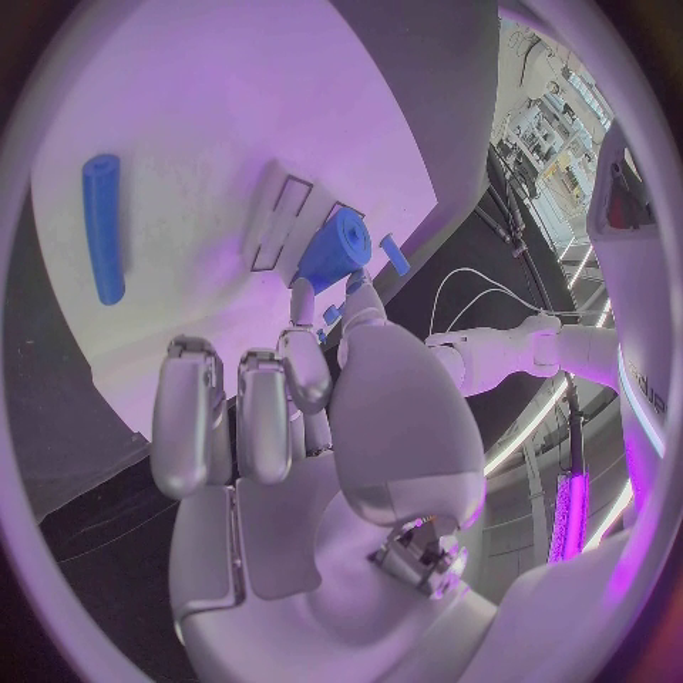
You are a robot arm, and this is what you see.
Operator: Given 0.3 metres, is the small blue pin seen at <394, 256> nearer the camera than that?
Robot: yep
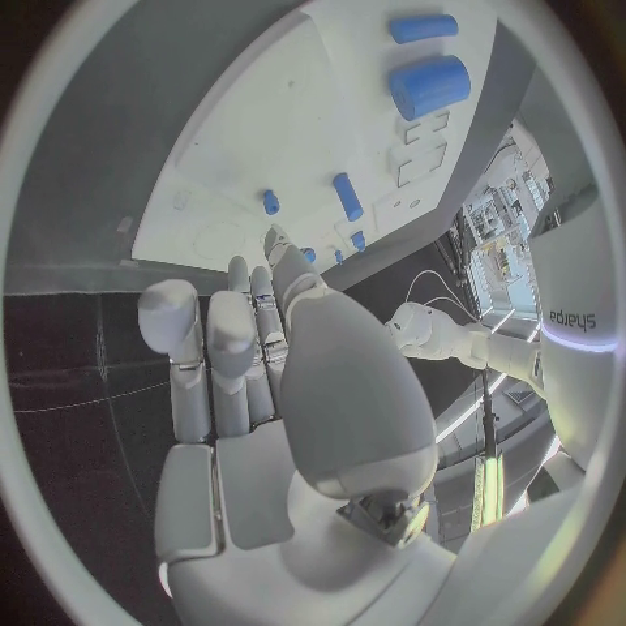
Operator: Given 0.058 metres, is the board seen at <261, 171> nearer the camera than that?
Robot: nope
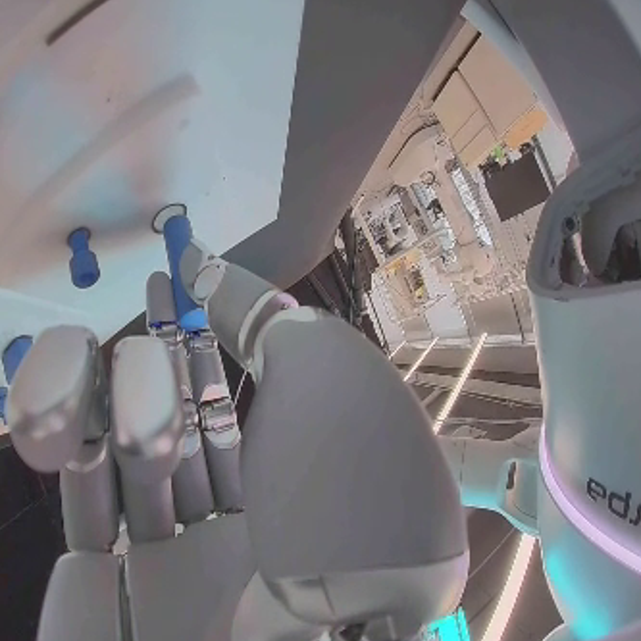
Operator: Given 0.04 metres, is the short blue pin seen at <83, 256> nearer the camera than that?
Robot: nope
